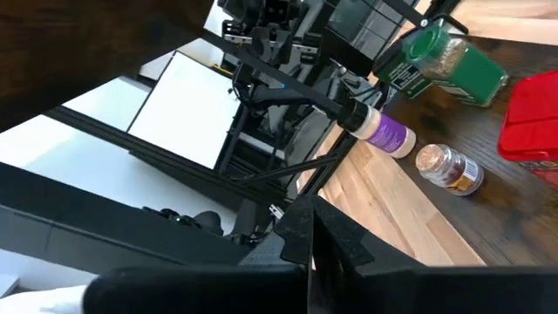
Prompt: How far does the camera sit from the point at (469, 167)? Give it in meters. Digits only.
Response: 0.406

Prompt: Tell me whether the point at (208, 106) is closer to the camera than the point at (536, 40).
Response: No.

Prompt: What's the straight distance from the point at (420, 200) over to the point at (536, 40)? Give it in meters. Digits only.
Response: 0.300

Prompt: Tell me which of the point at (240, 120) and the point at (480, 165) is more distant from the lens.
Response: point at (240, 120)

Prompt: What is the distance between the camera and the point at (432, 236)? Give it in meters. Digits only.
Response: 0.450

